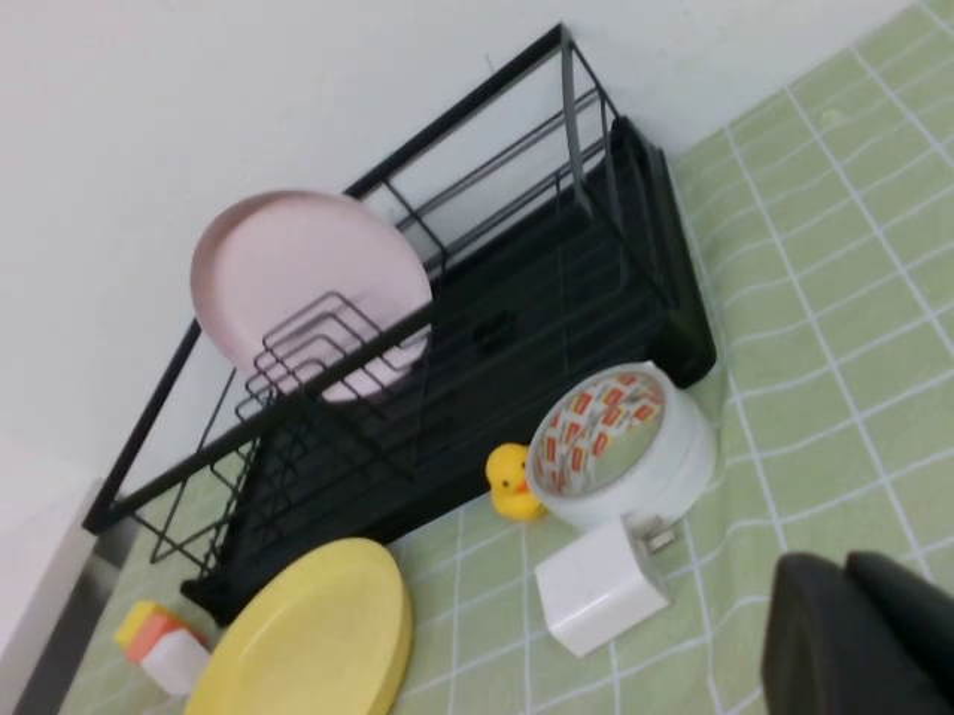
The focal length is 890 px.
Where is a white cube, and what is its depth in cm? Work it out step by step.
Pixel: (601, 587)
Opposite edges: (545, 618), (649, 556)
Apparent size = √((649 − 545)² + (618 − 556)²) = 121 px
Actual size ≈ 5.2 cm
Depth = focal length × actual size ÷ apparent size = 890 × 5.2 ÷ 121 = 38.2 cm
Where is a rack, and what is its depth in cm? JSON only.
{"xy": [561, 276], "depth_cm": 58.3}
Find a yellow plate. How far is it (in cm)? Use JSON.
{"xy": [319, 644], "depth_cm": 53.4}
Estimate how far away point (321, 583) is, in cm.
56.8
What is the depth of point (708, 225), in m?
0.534
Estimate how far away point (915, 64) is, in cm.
50.7
